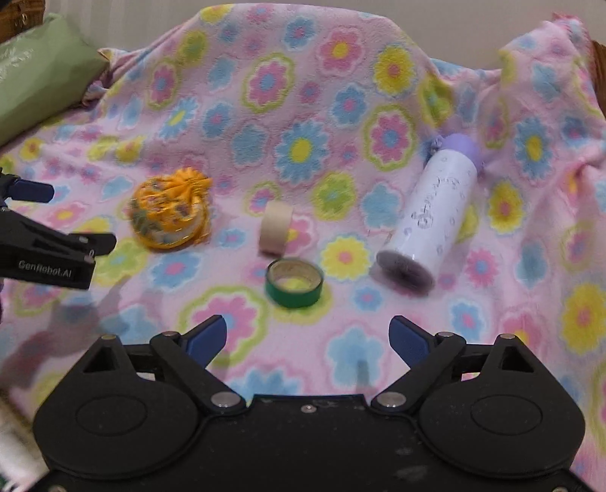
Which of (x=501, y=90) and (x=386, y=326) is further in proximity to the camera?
(x=501, y=90)

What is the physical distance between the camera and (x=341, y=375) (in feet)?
0.580

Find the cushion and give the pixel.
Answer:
[42, 68]

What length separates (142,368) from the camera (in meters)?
0.074

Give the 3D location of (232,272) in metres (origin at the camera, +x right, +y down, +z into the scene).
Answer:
(-0.066, 0.020, 0.239)

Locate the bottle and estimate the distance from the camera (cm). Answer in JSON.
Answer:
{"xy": [432, 216], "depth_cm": 22.9}

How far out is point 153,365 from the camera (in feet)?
0.248

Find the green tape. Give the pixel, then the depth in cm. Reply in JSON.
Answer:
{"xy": [294, 282], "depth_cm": 23.1}

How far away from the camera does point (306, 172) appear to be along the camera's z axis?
0.992 feet

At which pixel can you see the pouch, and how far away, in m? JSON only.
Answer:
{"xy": [171, 214], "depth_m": 0.232}

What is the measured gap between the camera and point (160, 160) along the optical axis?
31.9cm

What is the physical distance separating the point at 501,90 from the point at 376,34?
164 mm

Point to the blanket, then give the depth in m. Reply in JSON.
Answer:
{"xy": [303, 95], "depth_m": 0.284}

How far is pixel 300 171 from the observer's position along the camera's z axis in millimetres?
303

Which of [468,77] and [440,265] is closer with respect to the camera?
[440,265]

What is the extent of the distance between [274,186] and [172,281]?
6.04 inches

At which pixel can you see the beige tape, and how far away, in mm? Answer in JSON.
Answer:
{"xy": [275, 227], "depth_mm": 240}

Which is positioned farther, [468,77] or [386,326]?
[468,77]

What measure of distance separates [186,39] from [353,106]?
0.252 metres

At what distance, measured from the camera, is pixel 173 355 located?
0.071 metres

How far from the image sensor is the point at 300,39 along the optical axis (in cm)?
26.7

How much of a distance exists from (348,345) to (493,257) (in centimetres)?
18.2

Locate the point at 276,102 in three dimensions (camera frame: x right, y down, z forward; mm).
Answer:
(-37, -165, 291)
